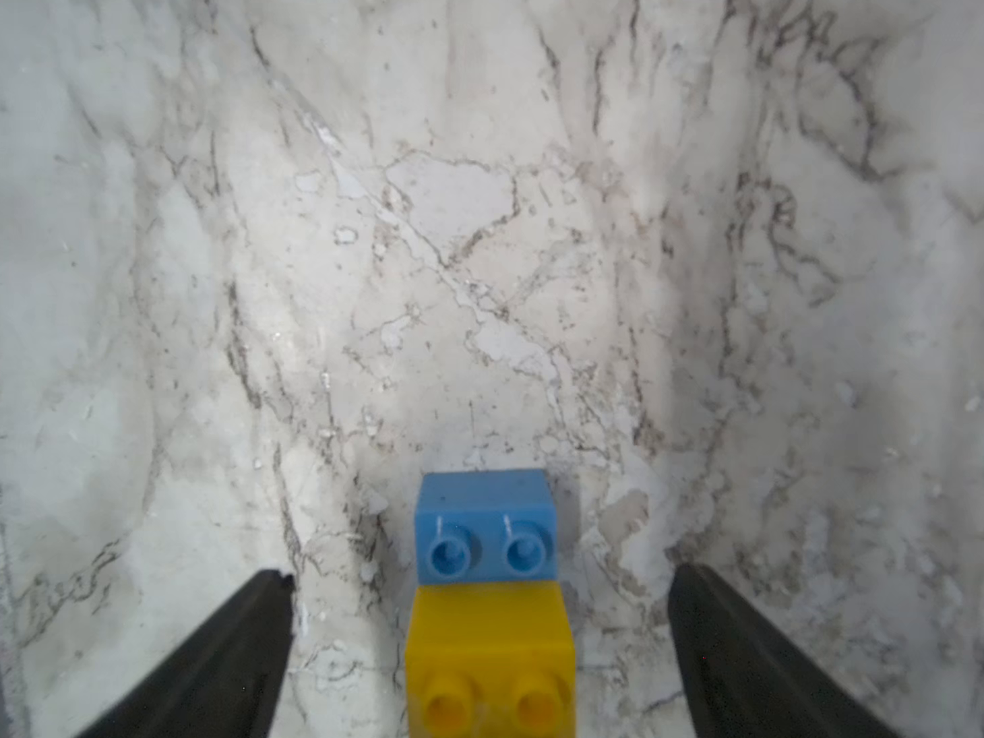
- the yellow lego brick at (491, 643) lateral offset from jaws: 0.3 cm right.
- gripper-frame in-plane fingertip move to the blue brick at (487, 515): 0.3 cm right, 1.2 cm up.
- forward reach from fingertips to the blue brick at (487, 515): 1.0 cm.
